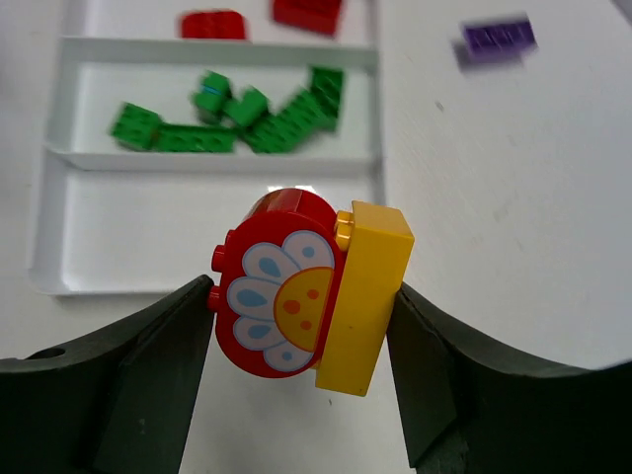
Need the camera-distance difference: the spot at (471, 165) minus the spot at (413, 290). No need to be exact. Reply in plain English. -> How much farther the spot at (471, 165) is than the spot at (413, 290) from the camera: 22cm.
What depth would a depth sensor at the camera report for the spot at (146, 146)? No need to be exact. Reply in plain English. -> The estimated depth of the spot at (146, 146) from the camera is 32cm.
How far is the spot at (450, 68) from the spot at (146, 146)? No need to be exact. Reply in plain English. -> The distance separating the spot at (450, 68) and the spot at (146, 146) is roughly 28cm.
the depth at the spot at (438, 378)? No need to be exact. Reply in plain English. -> The distance between the camera and the spot at (438, 378) comes out to 8cm.
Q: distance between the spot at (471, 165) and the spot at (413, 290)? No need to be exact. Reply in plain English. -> The estimated distance from the spot at (413, 290) to the spot at (471, 165) is 26cm.
